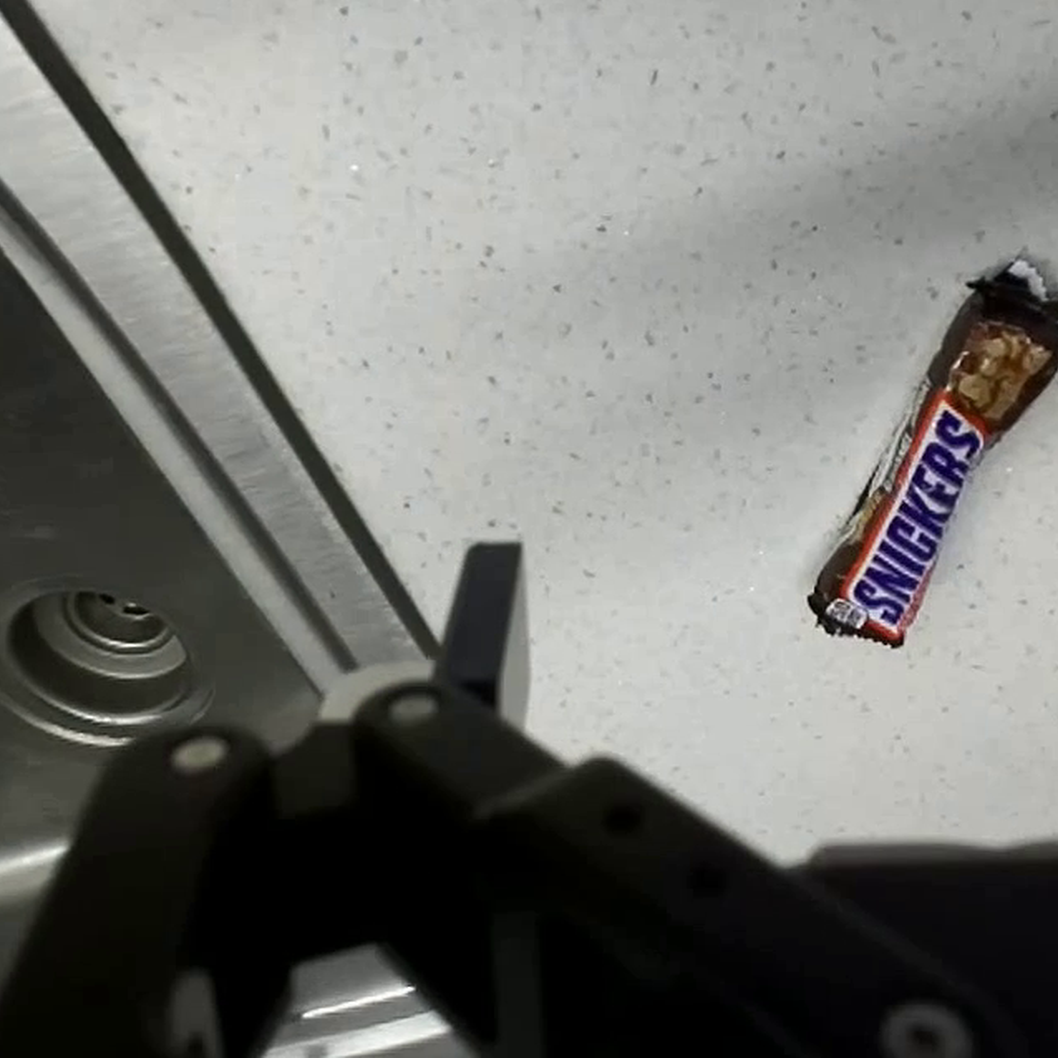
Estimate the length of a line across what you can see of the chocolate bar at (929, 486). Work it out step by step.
Actual size ≈ 12.3 cm
Opposite edges: (852, 634), (1040, 276)
Size in pixels = √((1040 − 852)² + (634 − 276)²) = 404 px
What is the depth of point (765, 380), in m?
0.357
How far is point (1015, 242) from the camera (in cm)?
33.3
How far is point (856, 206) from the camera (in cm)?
32.5
